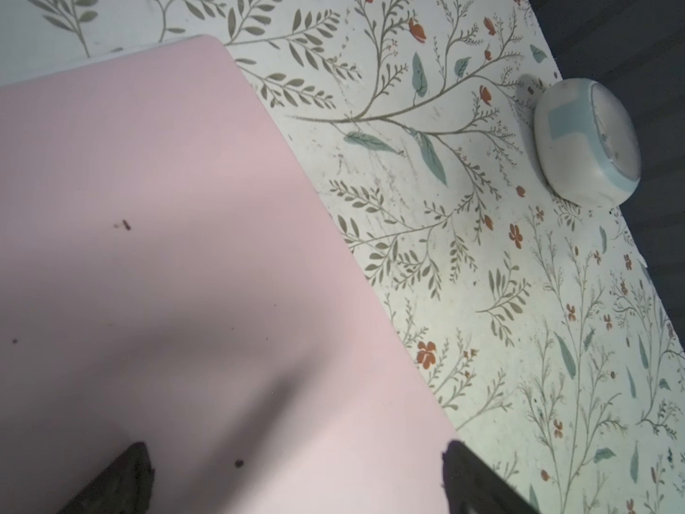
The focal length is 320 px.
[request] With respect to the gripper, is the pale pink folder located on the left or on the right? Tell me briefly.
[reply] Should be left.
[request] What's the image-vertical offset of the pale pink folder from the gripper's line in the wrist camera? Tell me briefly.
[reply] 33 millimetres up in the wrist view.
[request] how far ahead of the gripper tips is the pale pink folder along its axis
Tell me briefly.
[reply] Close to 14 millimetres.
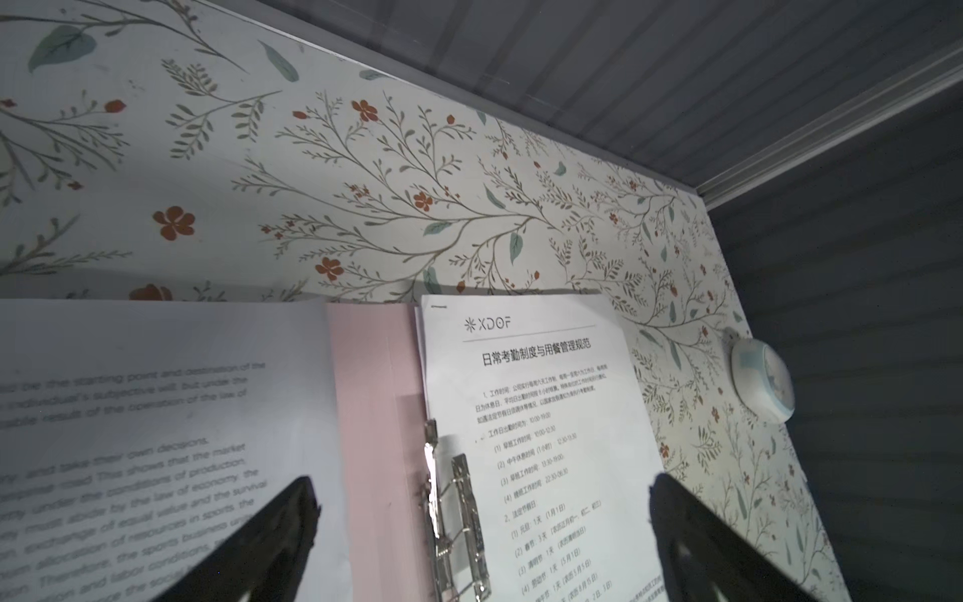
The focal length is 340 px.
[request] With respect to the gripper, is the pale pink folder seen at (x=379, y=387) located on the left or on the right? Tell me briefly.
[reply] Should be left.
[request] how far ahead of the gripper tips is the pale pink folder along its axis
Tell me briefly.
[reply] Close to 96 millimetres.
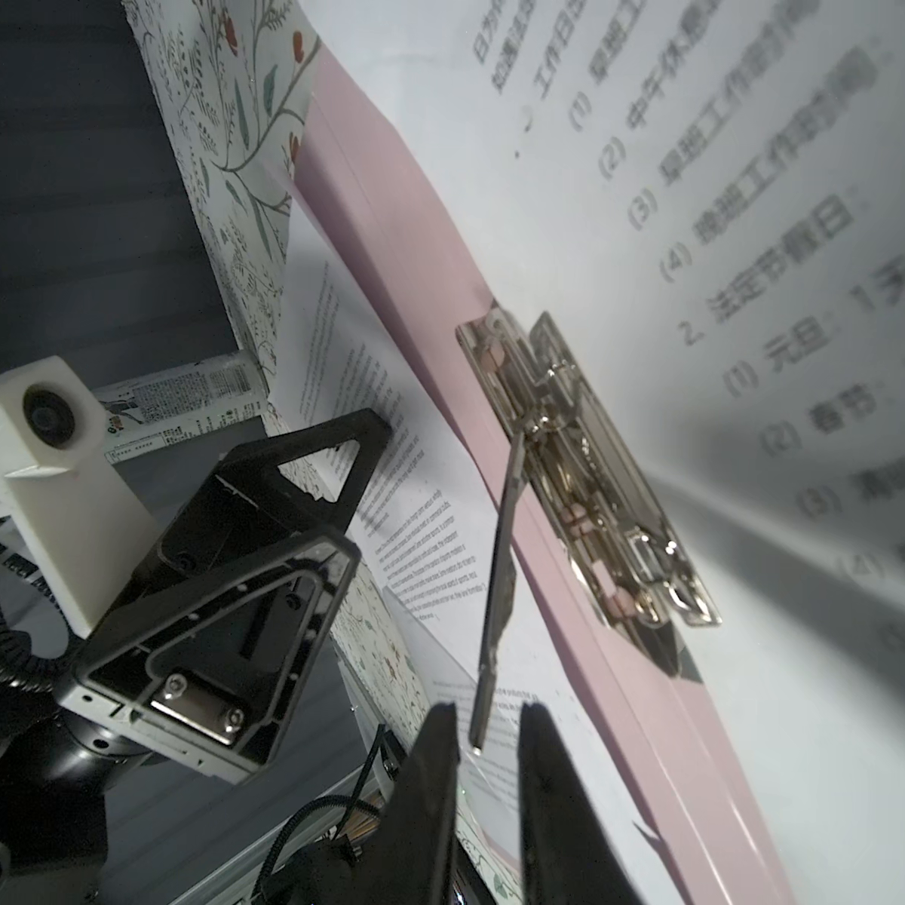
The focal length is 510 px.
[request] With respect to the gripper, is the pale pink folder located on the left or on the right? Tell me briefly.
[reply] Should be left.
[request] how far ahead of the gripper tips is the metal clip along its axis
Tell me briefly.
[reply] Close to 42 millimetres.
